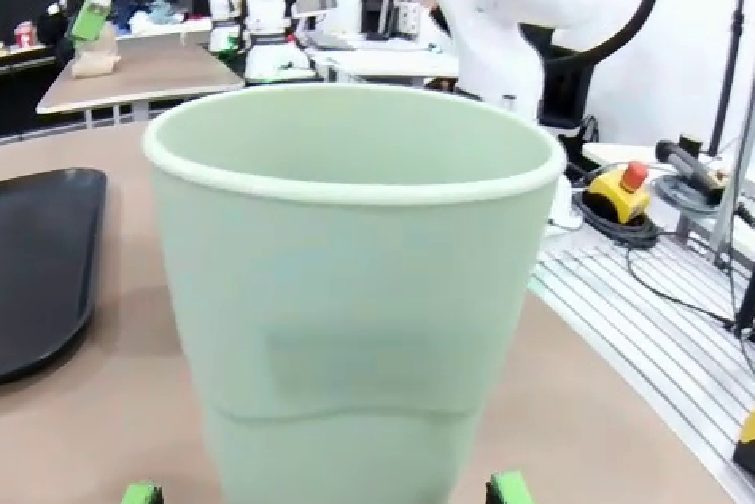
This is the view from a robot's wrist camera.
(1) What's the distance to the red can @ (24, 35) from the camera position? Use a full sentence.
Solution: The red can @ (24, 35) sits 295.3cm from the camera.
